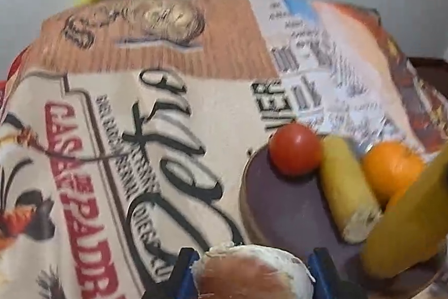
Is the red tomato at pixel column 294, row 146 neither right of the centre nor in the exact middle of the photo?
no

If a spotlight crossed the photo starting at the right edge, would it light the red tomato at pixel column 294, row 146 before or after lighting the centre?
before

